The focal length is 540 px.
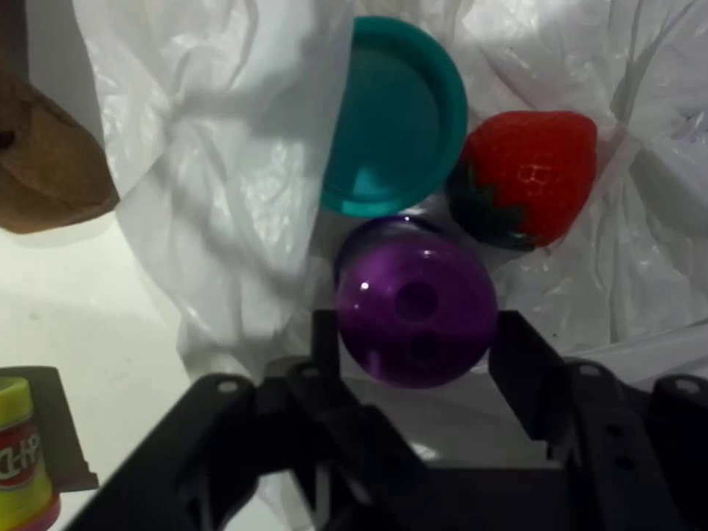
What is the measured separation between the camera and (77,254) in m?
0.20

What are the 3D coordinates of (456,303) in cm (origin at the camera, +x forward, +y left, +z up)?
(14.3, -2.6, -1.0)

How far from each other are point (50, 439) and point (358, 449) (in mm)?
188

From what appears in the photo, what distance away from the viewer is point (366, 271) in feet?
0.47

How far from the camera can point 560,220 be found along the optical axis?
159 millimetres

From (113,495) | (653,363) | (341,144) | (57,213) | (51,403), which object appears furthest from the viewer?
(51,403)

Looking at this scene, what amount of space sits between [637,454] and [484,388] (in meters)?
0.10

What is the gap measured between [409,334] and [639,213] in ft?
0.35

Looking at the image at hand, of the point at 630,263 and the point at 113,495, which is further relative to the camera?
the point at 630,263

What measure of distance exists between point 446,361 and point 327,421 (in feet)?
0.18

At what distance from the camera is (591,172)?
6.42 inches

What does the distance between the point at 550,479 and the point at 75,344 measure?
0.611 ft

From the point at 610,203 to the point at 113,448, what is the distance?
216 mm

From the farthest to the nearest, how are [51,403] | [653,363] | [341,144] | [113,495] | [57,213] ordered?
[51,403], [653,363], [57,213], [341,144], [113,495]

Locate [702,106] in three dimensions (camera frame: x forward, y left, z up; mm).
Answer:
(188, -115, 53)

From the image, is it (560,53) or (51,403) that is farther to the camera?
(51,403)

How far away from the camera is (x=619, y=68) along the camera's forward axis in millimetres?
187

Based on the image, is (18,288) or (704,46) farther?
(18,288)

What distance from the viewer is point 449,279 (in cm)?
14.3

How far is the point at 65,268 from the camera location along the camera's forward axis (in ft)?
0.67

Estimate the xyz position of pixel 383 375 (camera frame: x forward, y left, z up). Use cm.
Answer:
(14.7, -0.8, -3.0)

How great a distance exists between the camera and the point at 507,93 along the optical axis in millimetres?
189

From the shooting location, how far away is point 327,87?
12.6 centimetres
